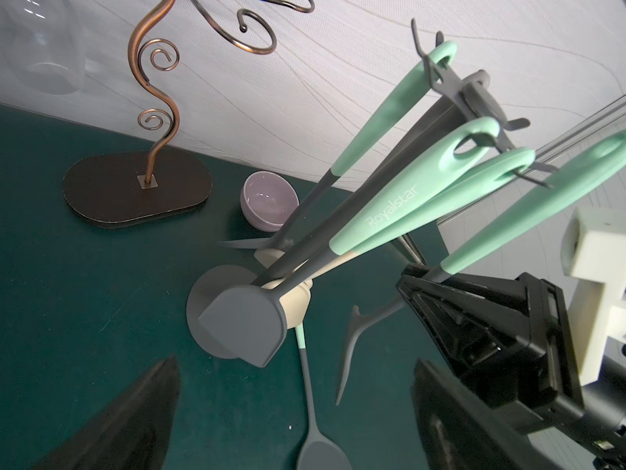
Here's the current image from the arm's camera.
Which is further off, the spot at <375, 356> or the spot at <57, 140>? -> spot at <375, 356>
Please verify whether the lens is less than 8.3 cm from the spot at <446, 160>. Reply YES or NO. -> NO
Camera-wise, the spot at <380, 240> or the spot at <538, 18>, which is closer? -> spot at <380, 240>
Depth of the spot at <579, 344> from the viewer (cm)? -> 17.4
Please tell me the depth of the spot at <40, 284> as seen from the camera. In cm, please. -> 30.6
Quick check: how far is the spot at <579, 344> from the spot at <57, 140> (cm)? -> 63.8
